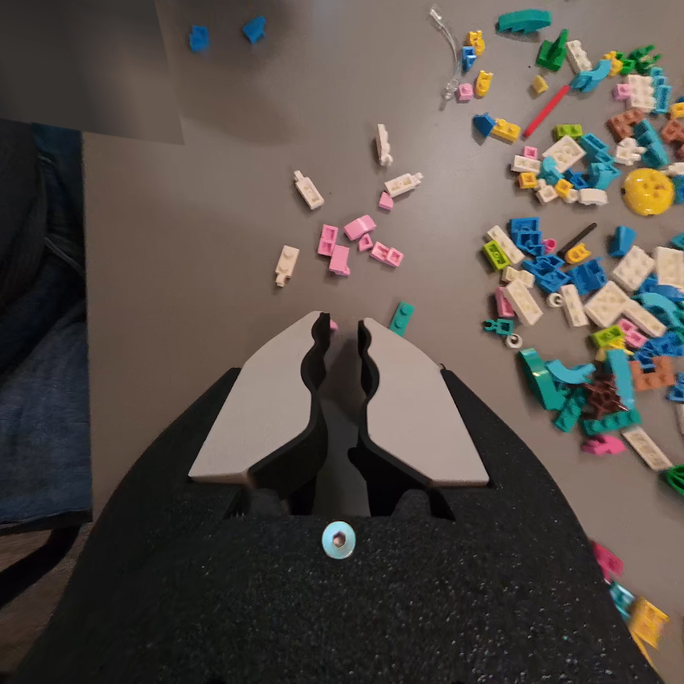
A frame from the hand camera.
**Find the depth of the spot at pixel column 477, row 342. Give it in inches.**
6.2 inches.

**Assess if the spot at pixel column 0, row 479 is at a larger distance from the camera than the spot at pixel column 129, row 459.**
Yes.

**depth of the spot at pixel column 467, row 64
Give it in inches.**
7.1 inches.

**Need depth of the spot at pixel column 564, row 283 from the camera. Give it in inches.**
6.4 inches.

